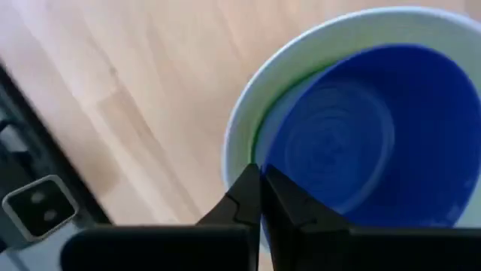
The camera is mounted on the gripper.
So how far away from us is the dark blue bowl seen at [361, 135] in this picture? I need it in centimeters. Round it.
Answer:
Roughly 16 cm from the viewpoint.
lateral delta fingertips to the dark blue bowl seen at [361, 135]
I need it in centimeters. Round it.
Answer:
I'd say 7 cm to the right.
